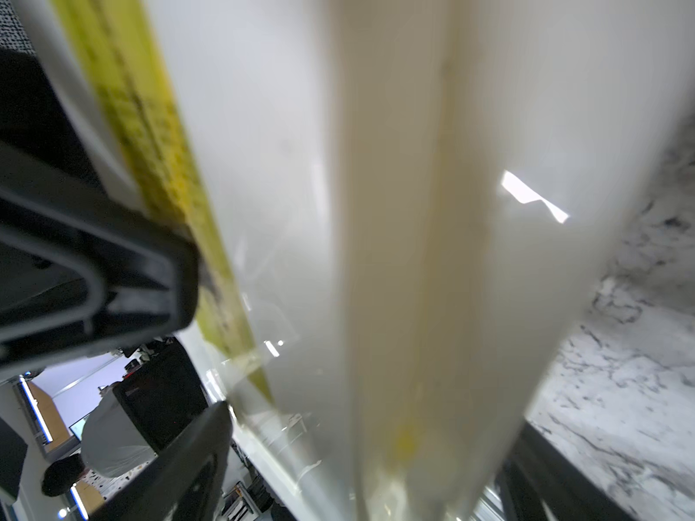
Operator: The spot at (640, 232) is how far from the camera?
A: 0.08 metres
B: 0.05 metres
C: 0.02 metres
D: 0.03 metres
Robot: A: 0.08 metres
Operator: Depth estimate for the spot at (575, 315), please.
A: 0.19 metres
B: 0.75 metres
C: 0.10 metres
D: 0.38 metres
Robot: C: 0.10 metres
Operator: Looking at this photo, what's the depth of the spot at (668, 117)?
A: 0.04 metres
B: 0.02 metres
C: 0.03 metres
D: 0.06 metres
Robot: D: 0.06 metres
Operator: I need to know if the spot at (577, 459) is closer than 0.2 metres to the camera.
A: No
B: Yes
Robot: B: Yes
